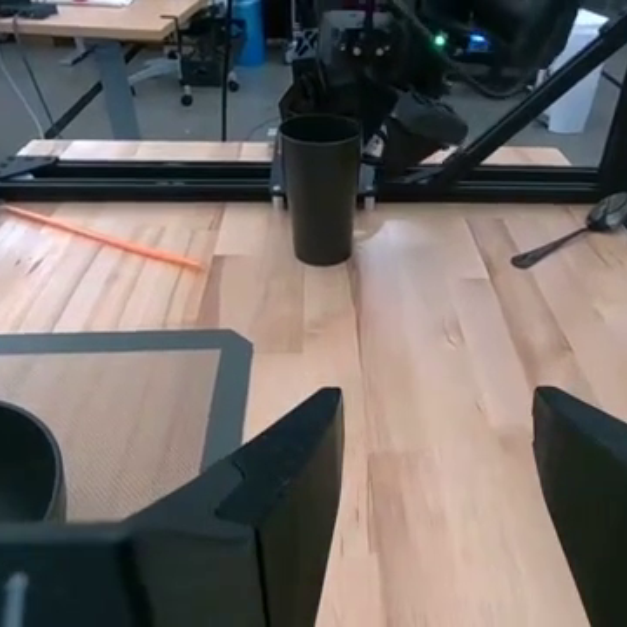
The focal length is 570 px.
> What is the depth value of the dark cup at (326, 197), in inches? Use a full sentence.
The distance from the camera to the dark cup at (326, 197) is 20.7 in.
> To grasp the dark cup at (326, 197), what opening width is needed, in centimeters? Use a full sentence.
The span of the dark cup at (326, 197) from edge to edge is 6.6 cm.
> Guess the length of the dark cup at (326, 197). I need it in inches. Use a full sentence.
Measured end to end, the dark cup at (326, 197) is approximately 5.7 in.
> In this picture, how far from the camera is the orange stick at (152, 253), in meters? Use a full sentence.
The distance from the camera to the orange stick at (152, 253) is 0.562 m.
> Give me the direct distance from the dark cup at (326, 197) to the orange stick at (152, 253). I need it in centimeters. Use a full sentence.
Going straight from the dark cup at (326, 197) to the orange stick at (152, 253) covers 18.8 cm.
